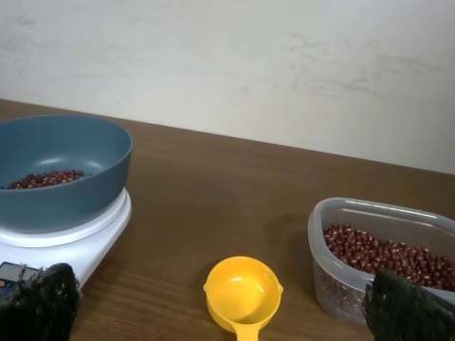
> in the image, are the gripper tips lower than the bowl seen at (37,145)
Yes.
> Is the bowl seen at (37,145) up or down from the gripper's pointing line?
Shift down.
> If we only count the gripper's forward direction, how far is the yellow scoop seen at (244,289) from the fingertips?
15.2 centimetres along the approach axis.
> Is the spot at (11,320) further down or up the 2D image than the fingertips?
The spot at (11,320) is further down in the 2D image.
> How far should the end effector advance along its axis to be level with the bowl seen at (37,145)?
Around 27.2 centimetres forward.
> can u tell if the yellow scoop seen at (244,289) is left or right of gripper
Should be right.
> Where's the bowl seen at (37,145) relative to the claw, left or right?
Left, I think.
